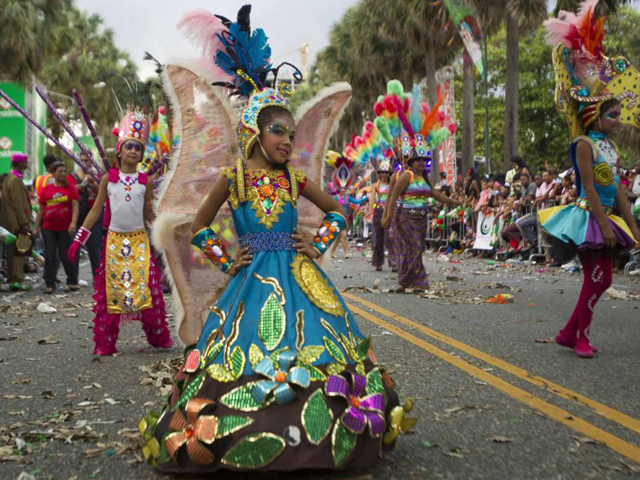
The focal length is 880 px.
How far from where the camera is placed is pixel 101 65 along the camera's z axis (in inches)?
2251

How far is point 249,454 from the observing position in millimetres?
3428

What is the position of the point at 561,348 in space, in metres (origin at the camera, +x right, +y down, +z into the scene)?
(1.88, 0.85, 6.88)

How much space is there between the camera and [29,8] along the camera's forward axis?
3216 centimetres

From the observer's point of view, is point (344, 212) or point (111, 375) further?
point (111, 375)

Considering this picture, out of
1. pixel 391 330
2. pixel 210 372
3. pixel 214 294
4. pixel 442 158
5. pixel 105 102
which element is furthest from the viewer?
pixel 105 102

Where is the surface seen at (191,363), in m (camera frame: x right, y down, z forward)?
(-0.57, 0.55, 3.91)

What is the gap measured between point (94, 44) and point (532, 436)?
58.7m

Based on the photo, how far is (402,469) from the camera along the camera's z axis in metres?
3.77

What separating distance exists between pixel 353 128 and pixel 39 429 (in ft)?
186

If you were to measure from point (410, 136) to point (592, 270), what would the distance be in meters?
5.92

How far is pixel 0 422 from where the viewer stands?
15.9 feet

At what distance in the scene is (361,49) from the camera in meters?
46.8

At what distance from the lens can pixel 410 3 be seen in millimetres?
33406

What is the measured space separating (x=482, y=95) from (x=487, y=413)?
2548 inches

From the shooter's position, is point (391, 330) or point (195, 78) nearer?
point (195, 78)

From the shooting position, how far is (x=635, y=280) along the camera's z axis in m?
12.8

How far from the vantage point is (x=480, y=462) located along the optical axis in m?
3.86

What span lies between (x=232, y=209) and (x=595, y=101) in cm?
345

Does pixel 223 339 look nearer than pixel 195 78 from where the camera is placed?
Yes

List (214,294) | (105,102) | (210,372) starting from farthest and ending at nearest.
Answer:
(105,102)
(214,294)
(210,372)

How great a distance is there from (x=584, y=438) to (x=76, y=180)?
12.3m

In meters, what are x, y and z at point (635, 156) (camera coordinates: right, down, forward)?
(18.11, -4.78, 50.66)
